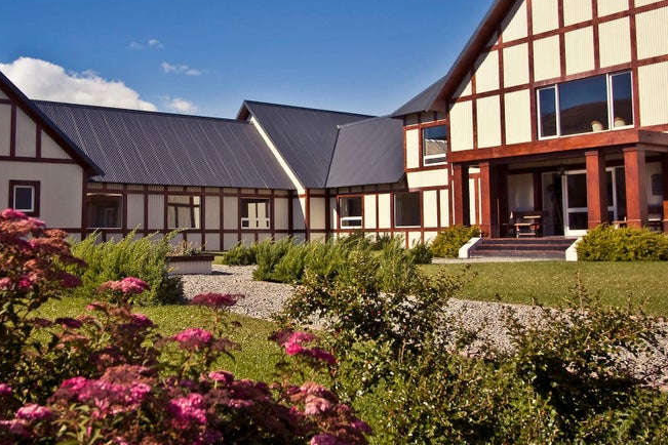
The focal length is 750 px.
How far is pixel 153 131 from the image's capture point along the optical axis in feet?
100

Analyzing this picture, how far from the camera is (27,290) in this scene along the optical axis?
8.92 feet

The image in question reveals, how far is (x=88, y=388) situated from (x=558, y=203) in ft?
76.6

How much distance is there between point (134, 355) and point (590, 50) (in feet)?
70.7

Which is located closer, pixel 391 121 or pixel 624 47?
pixel 624 47

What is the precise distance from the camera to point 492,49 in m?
24.2

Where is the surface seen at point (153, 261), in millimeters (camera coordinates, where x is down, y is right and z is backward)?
(611, -2799, -11484)

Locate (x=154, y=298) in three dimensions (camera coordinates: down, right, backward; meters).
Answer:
(1.12, -2.65, -10.96)

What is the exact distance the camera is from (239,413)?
8.26 ft

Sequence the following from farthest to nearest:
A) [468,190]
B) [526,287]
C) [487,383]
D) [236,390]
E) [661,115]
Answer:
[468,190]
[661,115]
[526,287]
[487,383]
[236,390]

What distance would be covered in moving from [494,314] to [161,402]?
8174mm

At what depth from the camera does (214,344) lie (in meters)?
2.75

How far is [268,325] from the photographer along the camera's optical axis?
351 inches

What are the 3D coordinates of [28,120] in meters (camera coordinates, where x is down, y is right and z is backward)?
(-3.37, -10.14, -24.04)

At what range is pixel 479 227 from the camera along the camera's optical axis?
23135mm

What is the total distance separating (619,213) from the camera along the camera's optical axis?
22144 mm

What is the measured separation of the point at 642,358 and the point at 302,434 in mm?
5306

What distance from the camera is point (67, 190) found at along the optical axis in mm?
24646

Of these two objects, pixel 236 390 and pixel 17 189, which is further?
pixel 17 189

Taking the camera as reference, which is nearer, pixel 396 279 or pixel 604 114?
pixel 396 279

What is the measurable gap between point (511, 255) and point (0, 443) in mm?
20218

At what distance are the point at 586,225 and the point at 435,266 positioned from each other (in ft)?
24.7

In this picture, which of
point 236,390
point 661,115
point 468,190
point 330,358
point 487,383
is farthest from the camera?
point 468,190
